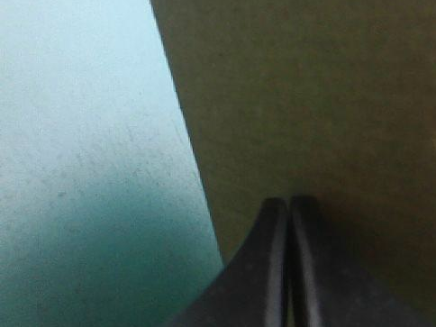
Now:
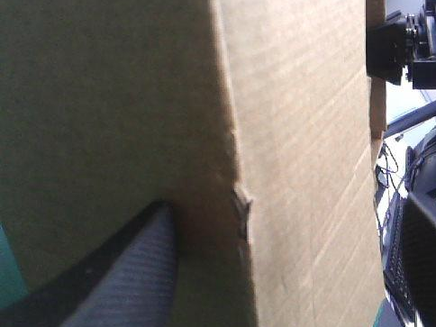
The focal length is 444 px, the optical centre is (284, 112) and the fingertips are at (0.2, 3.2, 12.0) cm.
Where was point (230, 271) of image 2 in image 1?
[427, 277]
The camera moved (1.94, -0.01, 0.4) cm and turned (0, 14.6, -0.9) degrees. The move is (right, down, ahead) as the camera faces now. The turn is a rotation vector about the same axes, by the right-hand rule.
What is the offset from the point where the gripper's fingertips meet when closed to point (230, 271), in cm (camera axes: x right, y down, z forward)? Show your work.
In image 1: (427, 277)
Lens distortion: small
With the camera's turn undone = (427, 277) rotated by (0, -14.6, 0.9) degrees = (307, 271)
Disparity in x = 307 - 230 = 77 px
Pixels from centre = 307 - 284 = 23 px
Depth = (focal length * move right - pixels from centre * move ahead) / disparity = (444 * 1.94 - 23 * 0.4) / 77 = (861.36 - 9.2) / 77 = 852.16 / 77 = 11.1 cm
Right of the camera = (x - centre x) * depth / focal length = (230 - 284) * 11.1 / 444 = -1.3 cm
Down from the camera = (y - centre y) * depth / focal length = (271 - 112) * 11.1 / 444 = 4.0 cm
From the fingertips = (right, down, depth) - fingertips = (-1.3, 4.0, 11.1) - (0.2, 3.2, 12.0) = (-1.5, 0.8, -0.9) cm
Between the fingers? yes
